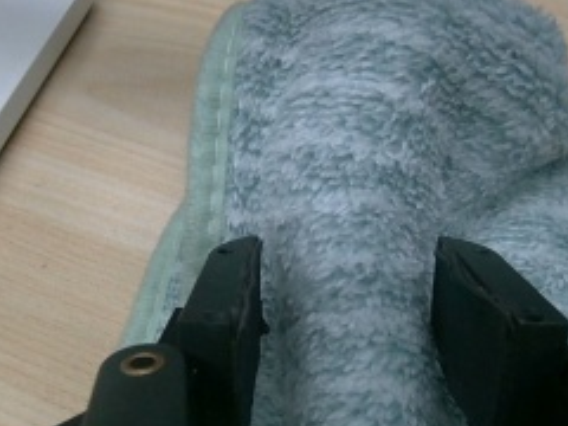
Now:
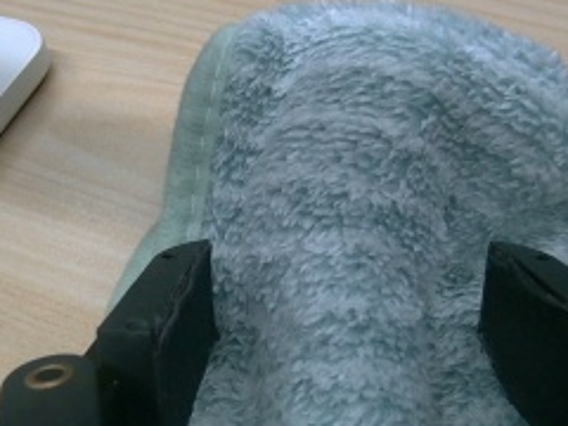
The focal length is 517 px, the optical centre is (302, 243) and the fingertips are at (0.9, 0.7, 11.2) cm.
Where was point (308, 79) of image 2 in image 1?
[313, 46]
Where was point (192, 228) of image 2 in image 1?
[216, 196]
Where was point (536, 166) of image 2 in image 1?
[528, 129]
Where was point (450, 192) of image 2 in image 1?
[447, 153]
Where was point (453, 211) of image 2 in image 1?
[448, 171]
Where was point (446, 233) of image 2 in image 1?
[443, 191]
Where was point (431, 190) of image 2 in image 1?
[431, 150]
